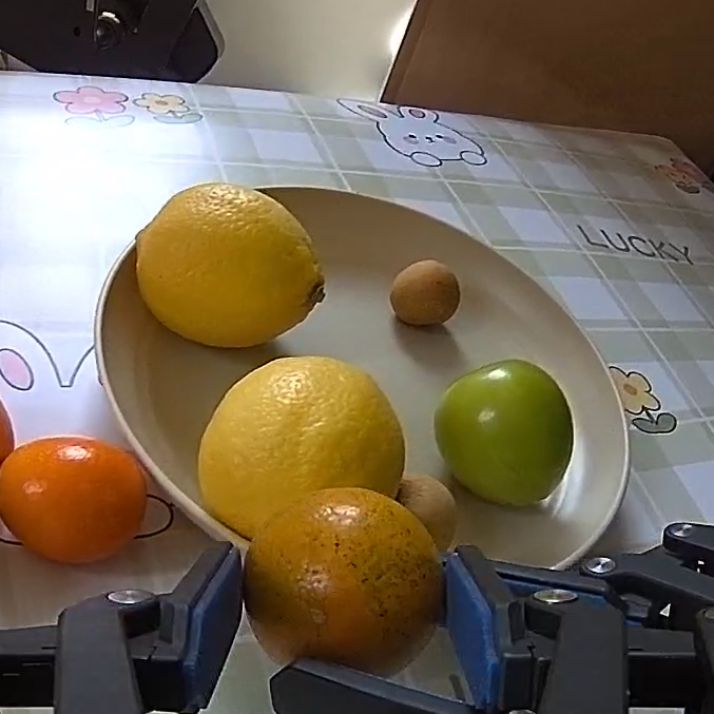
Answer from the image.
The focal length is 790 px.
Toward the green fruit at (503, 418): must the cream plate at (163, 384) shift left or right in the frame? right
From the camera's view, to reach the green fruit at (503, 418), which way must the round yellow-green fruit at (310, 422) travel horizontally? right
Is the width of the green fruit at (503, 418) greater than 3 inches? no
